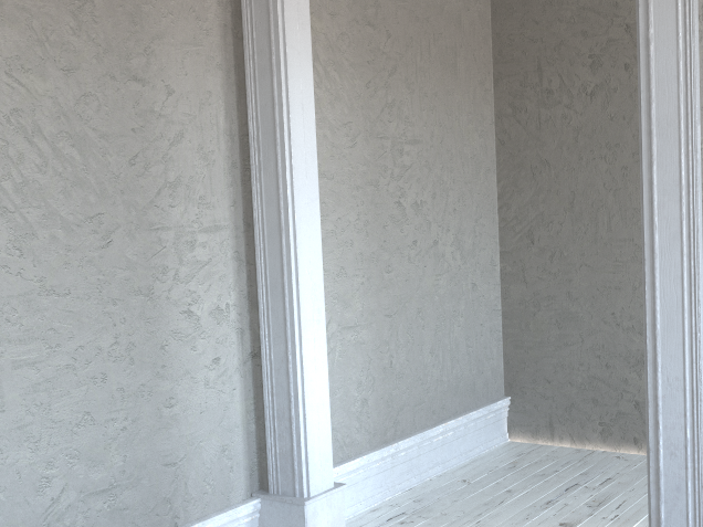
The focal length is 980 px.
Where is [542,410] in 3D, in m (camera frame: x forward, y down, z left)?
(6.16, 0.94, -1.22)

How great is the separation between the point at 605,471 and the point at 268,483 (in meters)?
2.10

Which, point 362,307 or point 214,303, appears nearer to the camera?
point 214,303

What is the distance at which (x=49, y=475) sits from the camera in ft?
11.7

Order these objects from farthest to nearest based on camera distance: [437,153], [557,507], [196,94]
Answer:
[437,153] > [557,507] > [196,94]

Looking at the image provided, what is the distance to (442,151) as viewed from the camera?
225 inches

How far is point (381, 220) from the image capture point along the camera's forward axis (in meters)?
5.21

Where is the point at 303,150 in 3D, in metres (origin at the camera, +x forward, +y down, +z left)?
(4.24, -0.48, 0.20)

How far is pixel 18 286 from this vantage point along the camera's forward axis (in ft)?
11.4

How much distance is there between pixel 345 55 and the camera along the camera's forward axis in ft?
16.3

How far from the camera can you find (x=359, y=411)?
5.04m

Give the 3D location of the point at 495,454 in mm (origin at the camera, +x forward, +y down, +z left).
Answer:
(5968, 1180, -889)

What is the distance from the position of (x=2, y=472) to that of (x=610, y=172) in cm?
382

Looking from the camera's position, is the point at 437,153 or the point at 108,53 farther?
the point at 437,153

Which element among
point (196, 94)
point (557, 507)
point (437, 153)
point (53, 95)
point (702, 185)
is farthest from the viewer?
point (437, 153)

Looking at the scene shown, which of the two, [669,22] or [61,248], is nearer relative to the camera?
[669,22]

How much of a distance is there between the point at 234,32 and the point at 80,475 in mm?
1960

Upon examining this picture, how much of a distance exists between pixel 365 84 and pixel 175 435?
2099 millimetres

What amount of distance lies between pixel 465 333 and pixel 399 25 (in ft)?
6.10

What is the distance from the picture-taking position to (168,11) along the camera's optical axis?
4019 mm

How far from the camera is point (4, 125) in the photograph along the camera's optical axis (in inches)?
135

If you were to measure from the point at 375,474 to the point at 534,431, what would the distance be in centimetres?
152

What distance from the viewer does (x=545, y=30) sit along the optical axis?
19.6 feet
